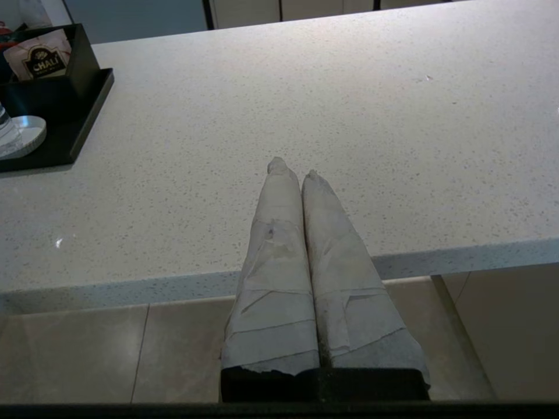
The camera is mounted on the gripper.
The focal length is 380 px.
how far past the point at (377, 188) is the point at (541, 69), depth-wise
Around 124 mm

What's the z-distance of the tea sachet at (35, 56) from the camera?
Around 499 mm

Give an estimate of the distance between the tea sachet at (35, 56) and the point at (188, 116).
Around 232 mm

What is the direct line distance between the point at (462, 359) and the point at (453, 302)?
Around 179 mm

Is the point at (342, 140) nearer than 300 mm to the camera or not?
No

